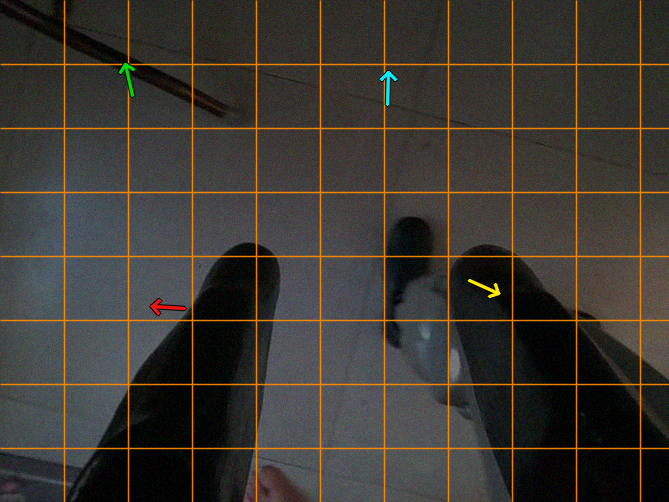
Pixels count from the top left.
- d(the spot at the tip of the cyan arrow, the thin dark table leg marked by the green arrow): 34.3 cm
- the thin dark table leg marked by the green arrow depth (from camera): 48.0 cm
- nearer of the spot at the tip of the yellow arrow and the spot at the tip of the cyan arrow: the spot at the tip of the yellow arrow
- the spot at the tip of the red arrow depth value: 65.6 cm
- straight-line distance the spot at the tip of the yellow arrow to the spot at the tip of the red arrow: 66.2 cm
